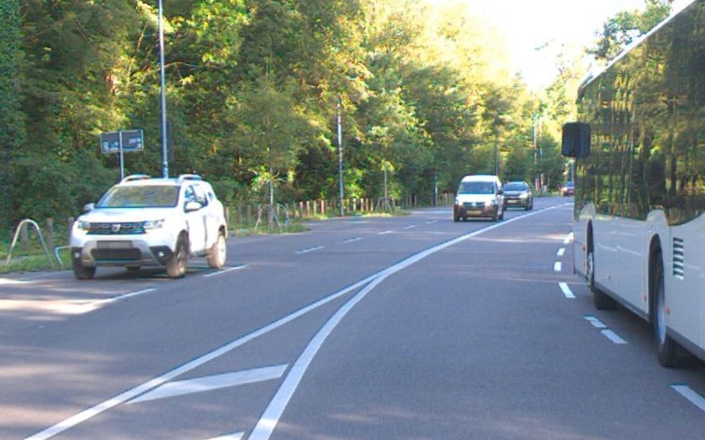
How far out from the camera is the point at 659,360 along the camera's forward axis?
1262 cm

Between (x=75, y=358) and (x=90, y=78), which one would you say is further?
(x=90, y=78)

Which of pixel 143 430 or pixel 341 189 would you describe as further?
pixel 341 189

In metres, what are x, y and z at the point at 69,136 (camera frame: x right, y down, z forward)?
(-10.40, -2.98, 54.34)

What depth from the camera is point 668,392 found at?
10.7m

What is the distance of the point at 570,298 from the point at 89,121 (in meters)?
33.2

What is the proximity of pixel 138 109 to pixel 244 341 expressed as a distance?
1680 inches

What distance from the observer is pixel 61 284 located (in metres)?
24.0

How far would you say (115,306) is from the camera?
19.4 meters

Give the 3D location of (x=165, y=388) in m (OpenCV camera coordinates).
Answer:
(-1.43, 1.24, 11.33)

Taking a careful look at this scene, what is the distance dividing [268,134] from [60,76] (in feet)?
26.0

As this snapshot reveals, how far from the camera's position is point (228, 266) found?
1098 inches

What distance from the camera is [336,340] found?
14614mm

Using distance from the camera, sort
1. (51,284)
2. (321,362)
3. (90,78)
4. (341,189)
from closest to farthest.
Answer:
(321,362)
(51,284)
(90,78)
(341,189)

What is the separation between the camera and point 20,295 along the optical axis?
21.7 m

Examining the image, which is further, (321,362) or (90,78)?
(90,78)

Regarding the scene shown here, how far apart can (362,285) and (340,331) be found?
6.81m

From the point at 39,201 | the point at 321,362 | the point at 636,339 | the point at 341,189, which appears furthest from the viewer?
the point at 341,189

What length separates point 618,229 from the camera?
15.2 metres

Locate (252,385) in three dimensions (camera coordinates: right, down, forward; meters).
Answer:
(-0.78, 1.23, 11.39)

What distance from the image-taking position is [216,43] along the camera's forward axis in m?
58.1

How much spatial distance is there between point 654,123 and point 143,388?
502cm

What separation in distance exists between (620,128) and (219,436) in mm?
7646
